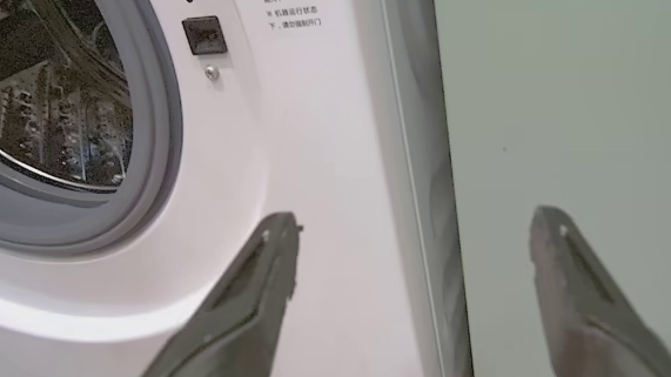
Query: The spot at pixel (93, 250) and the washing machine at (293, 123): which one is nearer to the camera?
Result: washing machine at (293, 123)
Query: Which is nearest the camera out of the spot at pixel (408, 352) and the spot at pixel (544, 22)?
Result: spot at pixel (544, 22)
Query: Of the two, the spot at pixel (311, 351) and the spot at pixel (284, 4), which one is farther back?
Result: spot at pixel (311, 351)
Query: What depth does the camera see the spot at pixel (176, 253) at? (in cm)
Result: 46.7
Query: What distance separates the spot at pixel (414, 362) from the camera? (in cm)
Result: 43.9
